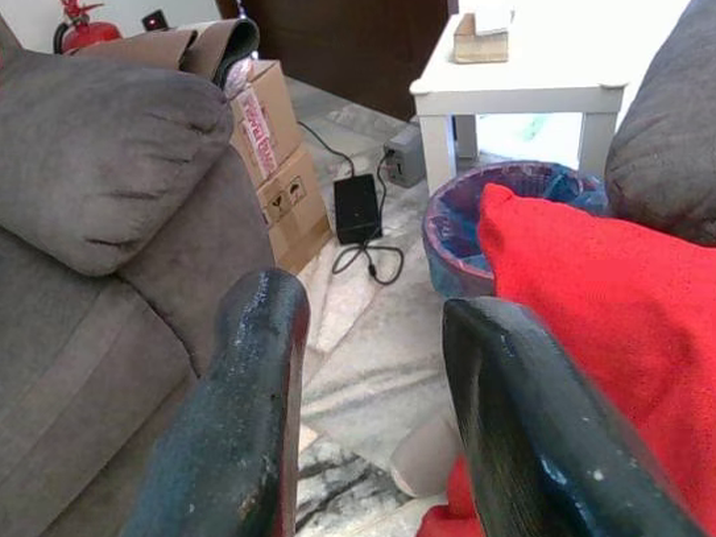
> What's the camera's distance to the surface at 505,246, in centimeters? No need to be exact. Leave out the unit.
44
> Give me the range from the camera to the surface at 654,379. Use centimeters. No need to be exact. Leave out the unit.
37
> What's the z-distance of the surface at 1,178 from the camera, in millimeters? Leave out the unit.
644
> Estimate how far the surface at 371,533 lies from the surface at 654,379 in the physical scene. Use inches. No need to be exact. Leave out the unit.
21
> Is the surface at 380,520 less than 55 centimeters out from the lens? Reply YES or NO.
NO
